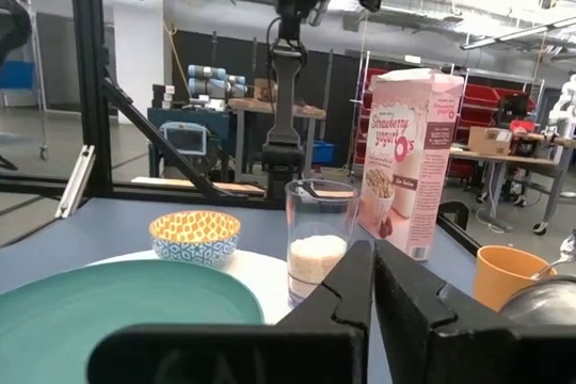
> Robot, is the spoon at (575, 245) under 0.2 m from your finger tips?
no
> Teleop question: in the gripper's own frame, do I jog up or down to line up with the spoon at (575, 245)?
down
